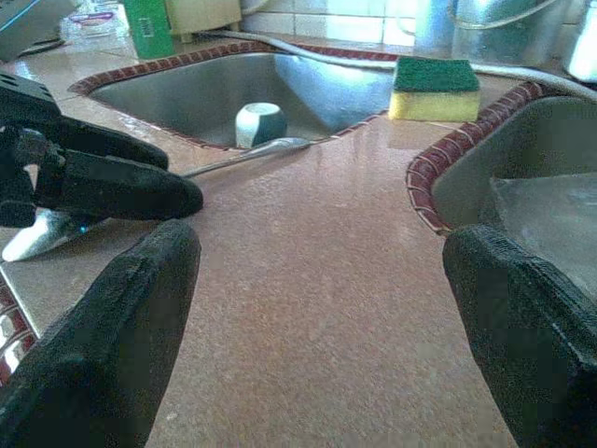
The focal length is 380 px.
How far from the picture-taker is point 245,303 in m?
0.153

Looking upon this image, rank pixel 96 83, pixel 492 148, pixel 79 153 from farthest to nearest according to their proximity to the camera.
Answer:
pixel 96 83
pixel 492 148
pixel 79 153

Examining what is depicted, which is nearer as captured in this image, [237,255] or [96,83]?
[237,255]

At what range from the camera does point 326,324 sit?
0.141 metres

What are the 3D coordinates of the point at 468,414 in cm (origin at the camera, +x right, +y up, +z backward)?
(5.0, -5.8, -11.0)

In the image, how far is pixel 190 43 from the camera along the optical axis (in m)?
0.680

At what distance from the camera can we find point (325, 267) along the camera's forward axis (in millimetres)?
168

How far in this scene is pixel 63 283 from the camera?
0.171m

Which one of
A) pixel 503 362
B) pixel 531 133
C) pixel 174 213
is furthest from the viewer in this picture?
pixel 531 133

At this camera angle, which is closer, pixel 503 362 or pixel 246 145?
pixel 503 362

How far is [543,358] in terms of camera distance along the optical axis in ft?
0.205

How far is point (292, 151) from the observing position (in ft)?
0.890

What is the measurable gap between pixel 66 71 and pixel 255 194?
52.4cm

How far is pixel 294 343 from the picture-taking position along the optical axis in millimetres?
136

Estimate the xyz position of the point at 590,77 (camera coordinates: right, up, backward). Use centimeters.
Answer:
(27.4, 13.1, -35.4)

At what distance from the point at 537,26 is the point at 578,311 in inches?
15.95

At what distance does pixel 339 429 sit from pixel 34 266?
0.162 meters

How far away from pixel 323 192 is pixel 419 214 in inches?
2.21

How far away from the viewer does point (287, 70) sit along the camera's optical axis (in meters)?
0.626

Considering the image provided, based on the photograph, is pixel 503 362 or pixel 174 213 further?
pixel 174 213

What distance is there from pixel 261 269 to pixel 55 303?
90mm

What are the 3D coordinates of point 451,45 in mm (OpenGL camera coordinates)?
(190, 212, -464)
